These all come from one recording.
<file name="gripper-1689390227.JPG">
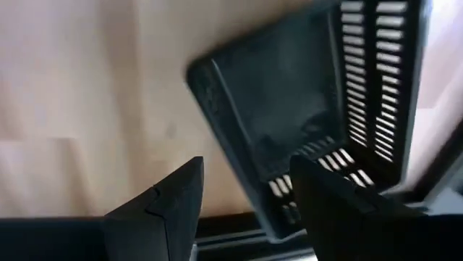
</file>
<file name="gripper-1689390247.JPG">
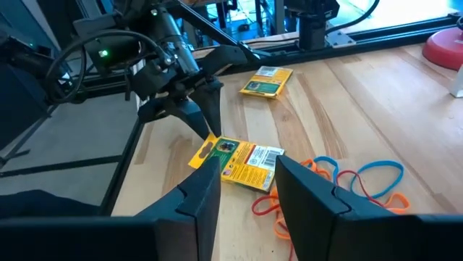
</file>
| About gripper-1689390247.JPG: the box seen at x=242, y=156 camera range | 32.0cm |
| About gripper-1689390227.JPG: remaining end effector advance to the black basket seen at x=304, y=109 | 8.6cm |
